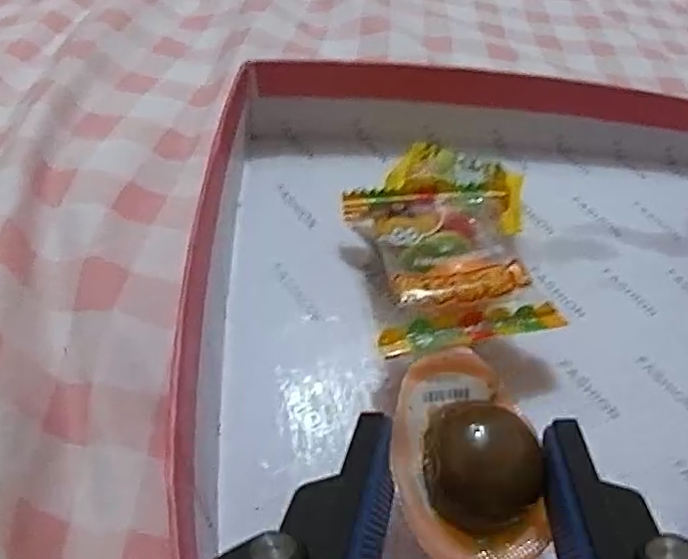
- range to the spot at pixel (287, 210): 19.7 cm
- range to the spot at pixel (154, 520): 13.3 cm
- the spot at pixel (509, 22)/the spot at pixel (391, 182) farther from lens: the spot at pixel (509, 22)
- the spot at pixel (222, 221) vs the spot at pixel (569, 447) nearer: the spot at pixel (569, 447)
- the spot at pixel (137, 49) depth estimate: 25.9 cm
